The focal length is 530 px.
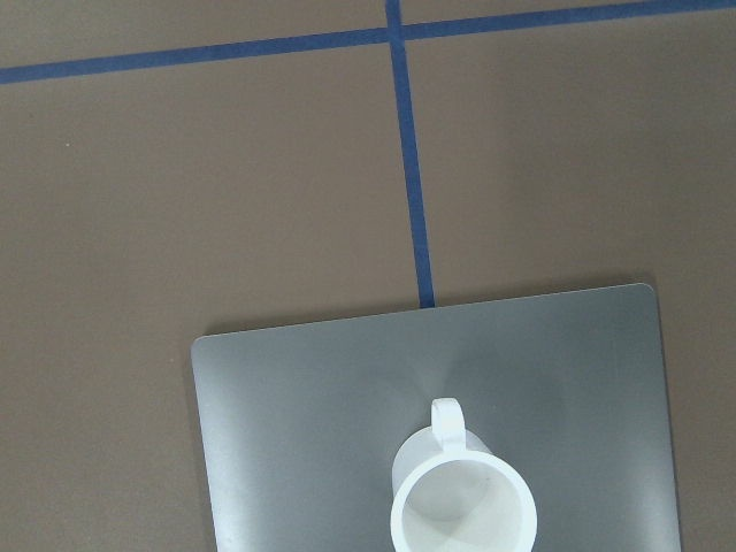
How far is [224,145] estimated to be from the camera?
348mm

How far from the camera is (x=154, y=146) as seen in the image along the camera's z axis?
34.7 centimetres

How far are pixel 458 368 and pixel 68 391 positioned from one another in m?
0.255

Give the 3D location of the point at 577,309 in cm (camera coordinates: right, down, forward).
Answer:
(13.7, 2.0, 35.0)

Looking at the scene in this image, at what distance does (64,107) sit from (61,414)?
0.200 meters

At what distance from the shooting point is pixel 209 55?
34.6 cm

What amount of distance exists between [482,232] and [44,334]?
0.294m

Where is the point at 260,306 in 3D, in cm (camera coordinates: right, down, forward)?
(-7.1, 1.8, 35.2)

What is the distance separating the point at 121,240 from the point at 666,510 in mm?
400

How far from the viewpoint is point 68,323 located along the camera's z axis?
34.8 centimetres

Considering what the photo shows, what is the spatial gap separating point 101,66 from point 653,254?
382mm

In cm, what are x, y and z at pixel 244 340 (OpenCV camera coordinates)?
(-8.0, 4.0, 34.5)

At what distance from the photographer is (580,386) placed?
35.0 centimetres

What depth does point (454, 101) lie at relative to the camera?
1.153 ft

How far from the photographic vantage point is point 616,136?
0.355m

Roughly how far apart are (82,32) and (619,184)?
364mm

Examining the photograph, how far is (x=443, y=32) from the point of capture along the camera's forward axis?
1.146 ft

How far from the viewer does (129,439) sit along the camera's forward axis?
35.1 cm
